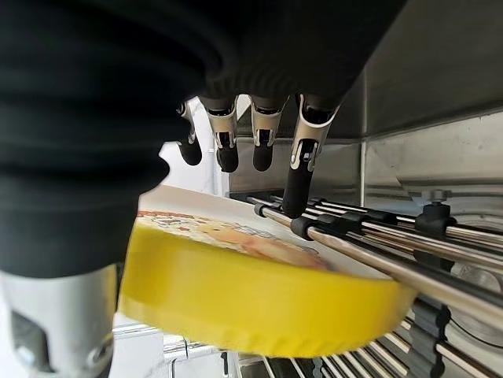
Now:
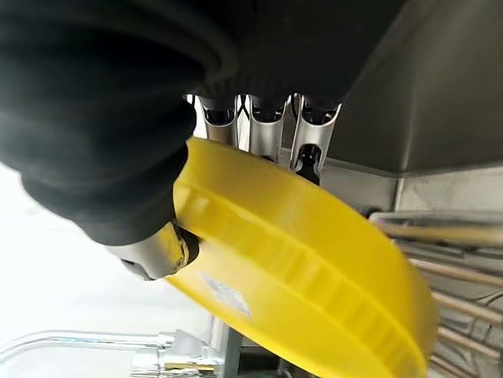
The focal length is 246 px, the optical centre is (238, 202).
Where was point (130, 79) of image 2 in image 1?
on the gripper
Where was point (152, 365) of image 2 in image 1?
[181, 339]
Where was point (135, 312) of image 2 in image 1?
hidden
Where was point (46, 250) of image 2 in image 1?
hidden
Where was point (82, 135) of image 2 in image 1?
on the gripper
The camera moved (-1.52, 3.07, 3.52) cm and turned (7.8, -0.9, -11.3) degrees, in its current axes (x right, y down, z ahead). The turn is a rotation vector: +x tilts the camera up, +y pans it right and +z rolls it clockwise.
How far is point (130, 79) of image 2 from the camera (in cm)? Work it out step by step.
In image 1: it moves with the camera, so can't triangulate
Depth ≈ 4.4 cm
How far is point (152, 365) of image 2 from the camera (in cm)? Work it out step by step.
In image 1: (181, 339)
Lens distortion: small
With the camera's turn undone = (181, 339) rotated by (-7.8, 0.9, 11.3) degrees = (149, 371)
Parallax in y = 371 − 365 = 6 px, too small to triangulate
Depth ≈ 31.2 cm
